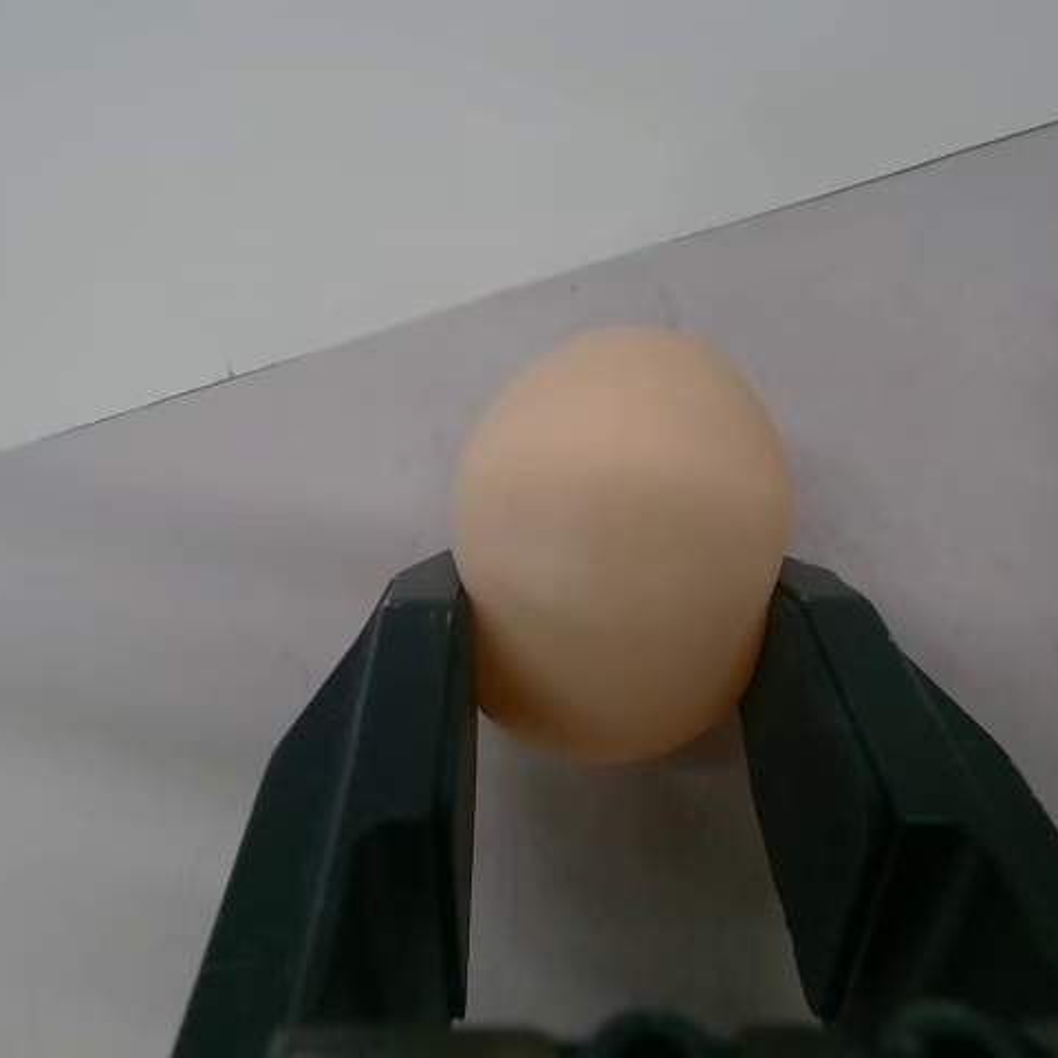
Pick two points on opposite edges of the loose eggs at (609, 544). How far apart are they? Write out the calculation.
True size ≈ 3.4 cm
Edges: (452, 544), (787, 544)
Size in the image = 787 - 452 = 335 px
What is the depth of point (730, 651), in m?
0.086
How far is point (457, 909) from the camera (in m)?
0.069
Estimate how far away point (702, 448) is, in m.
0.081
